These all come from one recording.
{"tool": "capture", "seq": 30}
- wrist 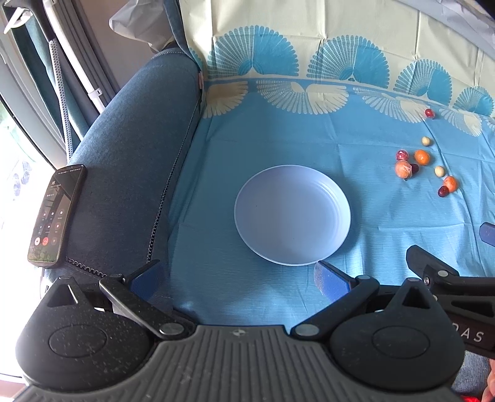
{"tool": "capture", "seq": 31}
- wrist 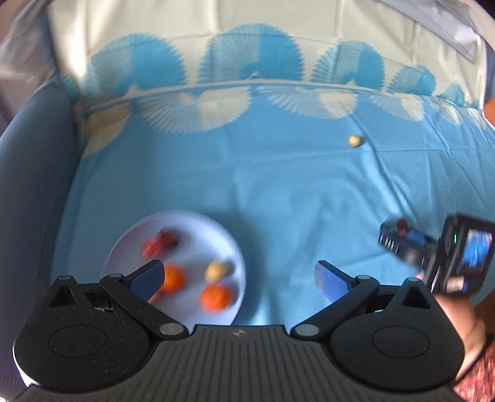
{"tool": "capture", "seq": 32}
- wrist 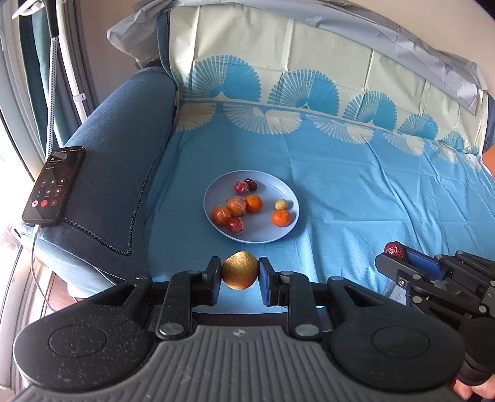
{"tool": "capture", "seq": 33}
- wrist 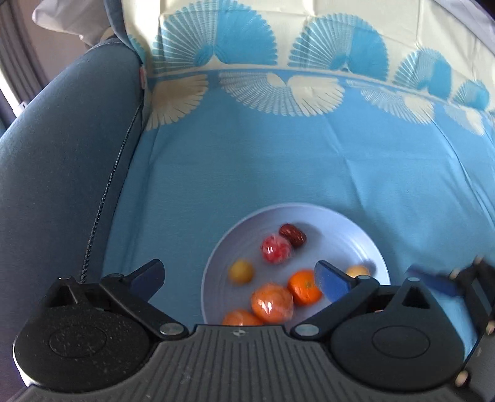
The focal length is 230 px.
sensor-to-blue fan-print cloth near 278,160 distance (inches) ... 12.7
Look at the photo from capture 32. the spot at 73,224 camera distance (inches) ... 9.9
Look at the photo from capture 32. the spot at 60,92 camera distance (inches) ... 22.5
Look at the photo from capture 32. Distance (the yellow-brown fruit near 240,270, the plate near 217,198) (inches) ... 13.7
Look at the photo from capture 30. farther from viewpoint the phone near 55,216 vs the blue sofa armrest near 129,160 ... blue sofa armrest
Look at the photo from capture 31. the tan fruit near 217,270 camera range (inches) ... 11.0
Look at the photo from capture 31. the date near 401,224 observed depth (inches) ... 12.0
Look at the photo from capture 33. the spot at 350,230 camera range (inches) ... 9.2
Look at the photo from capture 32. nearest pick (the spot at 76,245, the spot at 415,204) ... spot at 76,245
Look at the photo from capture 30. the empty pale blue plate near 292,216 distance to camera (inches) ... 15.0
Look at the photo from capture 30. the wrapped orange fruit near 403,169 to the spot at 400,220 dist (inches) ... 4.3
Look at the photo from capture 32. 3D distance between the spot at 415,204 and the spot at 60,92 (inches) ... 48.6
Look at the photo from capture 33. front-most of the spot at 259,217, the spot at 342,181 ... spot at 259,217
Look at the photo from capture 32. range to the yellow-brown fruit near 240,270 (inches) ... 5.2
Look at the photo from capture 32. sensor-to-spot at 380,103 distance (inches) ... 28.0
